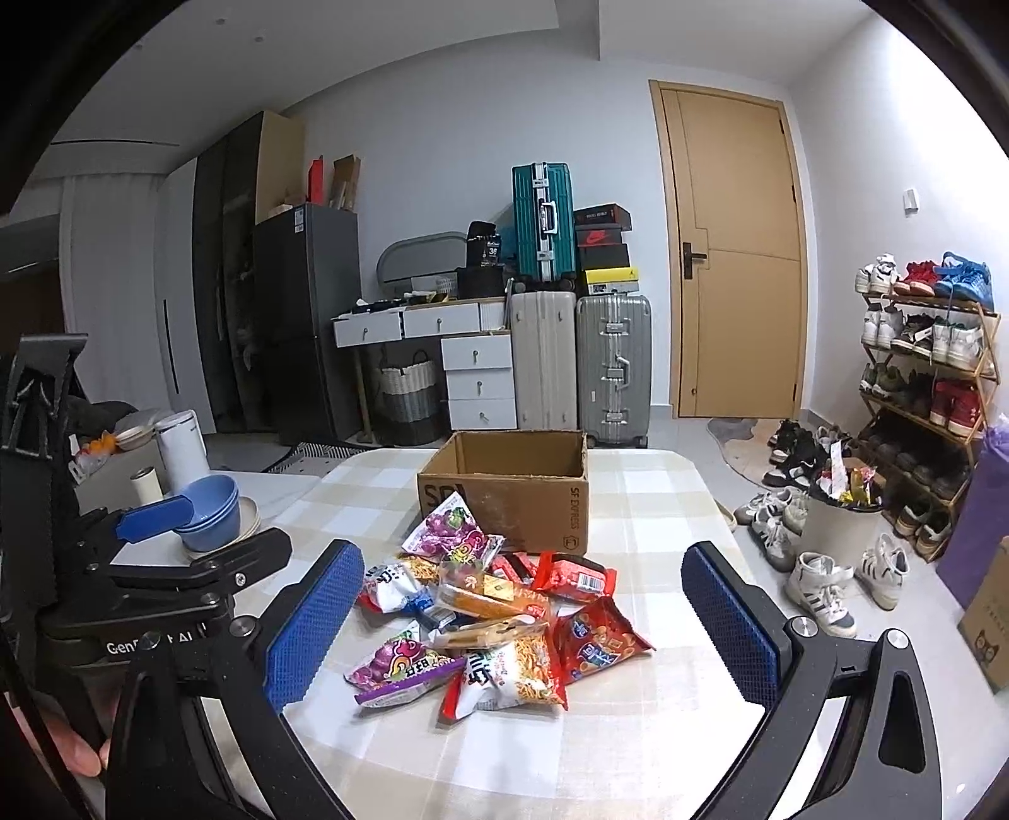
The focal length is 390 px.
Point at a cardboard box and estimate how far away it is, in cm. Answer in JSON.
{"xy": [523, 482], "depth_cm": 46.6}
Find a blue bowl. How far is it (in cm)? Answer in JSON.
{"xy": [212, 494], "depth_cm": 65.0}
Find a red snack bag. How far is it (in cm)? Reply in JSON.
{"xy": [569, 576], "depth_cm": 40.7}
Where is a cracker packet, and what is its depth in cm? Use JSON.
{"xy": [516, 673], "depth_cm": 27.7}
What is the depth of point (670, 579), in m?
0.430
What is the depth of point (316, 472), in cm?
205.5
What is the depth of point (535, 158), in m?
2.149
